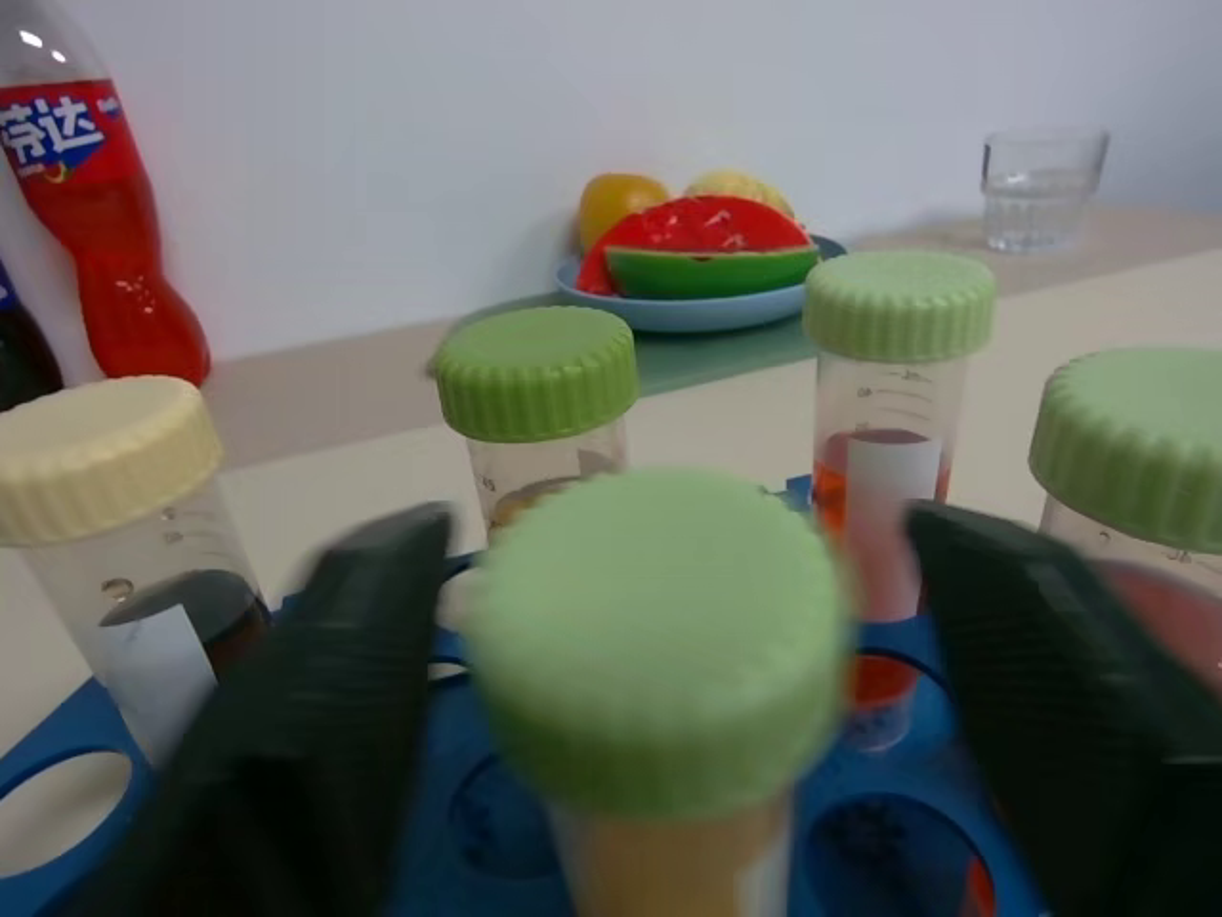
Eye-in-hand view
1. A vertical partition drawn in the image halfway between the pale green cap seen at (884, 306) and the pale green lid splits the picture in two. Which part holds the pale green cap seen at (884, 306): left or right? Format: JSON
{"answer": "right"}
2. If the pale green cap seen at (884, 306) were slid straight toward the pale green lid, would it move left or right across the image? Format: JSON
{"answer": "left"}
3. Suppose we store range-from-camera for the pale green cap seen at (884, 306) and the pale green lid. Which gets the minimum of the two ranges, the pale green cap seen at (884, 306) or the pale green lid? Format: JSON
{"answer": "the pale green lid"}
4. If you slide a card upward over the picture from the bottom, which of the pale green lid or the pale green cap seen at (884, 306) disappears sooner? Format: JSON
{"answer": "the pale green lid"}
